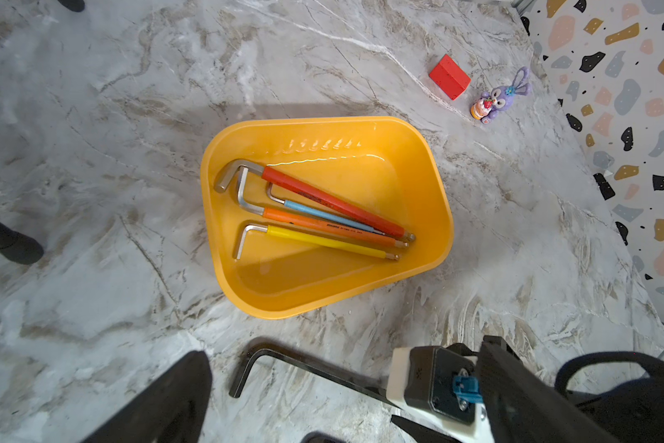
What lateral correction lines the TCP up with the small red block?
[a] 161 millimeters to the left [b] 161 millimeters to the right
b
Approach-axis distance from fingertips to the small red block, please.
[a] 578 millimeters [b] 411 millimeters
b
Does pointing the jaws straight at the small red block require an upward or a downward shift in the gripper camera image?
[a] down [b] up
b
